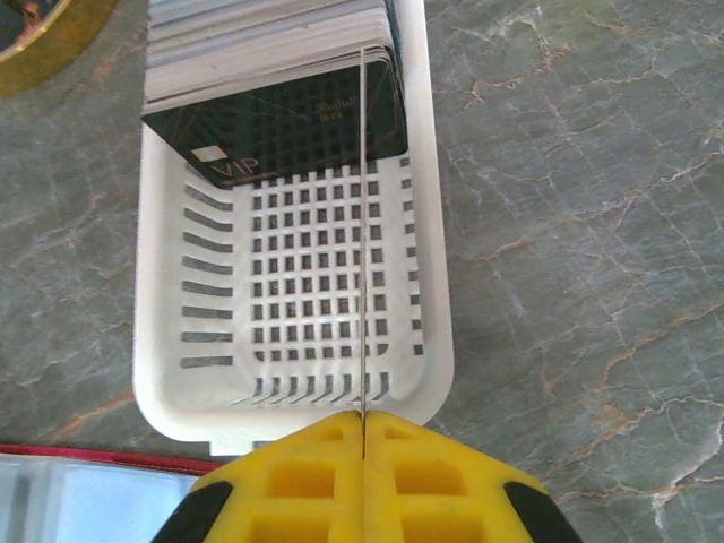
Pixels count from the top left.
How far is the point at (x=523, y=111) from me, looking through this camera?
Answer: The distance between the lens and the point at (x=523, y=111) is 18.0 cm.
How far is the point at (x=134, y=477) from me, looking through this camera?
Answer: The distance between the lens and the point at (x=134, y=477) is 17.6 cm.
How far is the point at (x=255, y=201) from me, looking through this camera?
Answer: The distance between the lens and the point at (x=255, y=201) is 19.4 cm.
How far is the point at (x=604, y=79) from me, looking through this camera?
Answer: The distance between the lens and the point at (x=604, y=79) is 17.6 cm.
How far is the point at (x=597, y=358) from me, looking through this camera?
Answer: The distance between the lens and the point at (x=597, y=358) is 15.8 cm.
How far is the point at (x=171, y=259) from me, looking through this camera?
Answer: The distance between the lens and the point at (x=171, y=259) is 16.1 cm.
